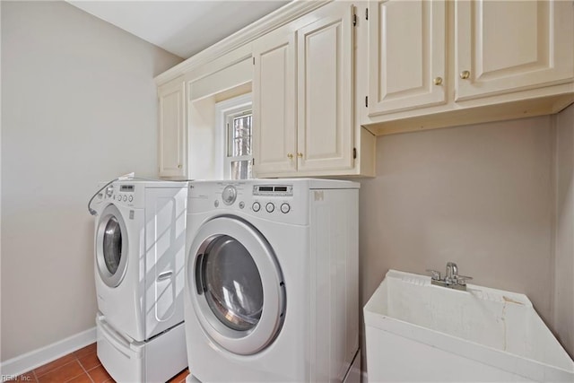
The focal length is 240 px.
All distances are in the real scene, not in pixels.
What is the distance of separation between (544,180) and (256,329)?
1.43 m

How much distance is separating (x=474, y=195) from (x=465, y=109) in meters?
0.49

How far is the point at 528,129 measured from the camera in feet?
3.68

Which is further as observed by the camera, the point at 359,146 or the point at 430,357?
the point at 359,146

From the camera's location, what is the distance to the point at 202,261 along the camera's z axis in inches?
48.1

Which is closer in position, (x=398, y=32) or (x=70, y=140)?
(x=398, y=32)

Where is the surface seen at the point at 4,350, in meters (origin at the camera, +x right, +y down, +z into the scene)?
(-1.87, 1.05, 1.62)

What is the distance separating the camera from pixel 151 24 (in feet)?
6.81

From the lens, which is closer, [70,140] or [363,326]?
[363,326]

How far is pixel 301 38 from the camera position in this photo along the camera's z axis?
1440 mm

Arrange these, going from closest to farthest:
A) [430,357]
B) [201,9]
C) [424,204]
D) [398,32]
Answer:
[430,357], [398,32], [424,204], [201,9]

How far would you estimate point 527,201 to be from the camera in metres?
1.13

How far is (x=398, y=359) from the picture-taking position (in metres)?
0.93

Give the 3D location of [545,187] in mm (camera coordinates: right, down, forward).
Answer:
(1159, -20, 1094)

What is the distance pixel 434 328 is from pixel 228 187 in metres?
1.24

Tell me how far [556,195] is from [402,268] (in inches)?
29.8

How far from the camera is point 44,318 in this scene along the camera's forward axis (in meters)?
1.79

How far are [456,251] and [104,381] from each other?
2303mm

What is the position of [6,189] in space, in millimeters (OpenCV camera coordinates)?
(-1870, -12, 1630)

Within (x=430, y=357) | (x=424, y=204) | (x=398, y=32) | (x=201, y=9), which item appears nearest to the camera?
(x=430, y=357)

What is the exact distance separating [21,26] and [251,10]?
1598mm

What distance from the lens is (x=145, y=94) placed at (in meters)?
2.37

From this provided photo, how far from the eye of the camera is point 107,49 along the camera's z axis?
2.10 m
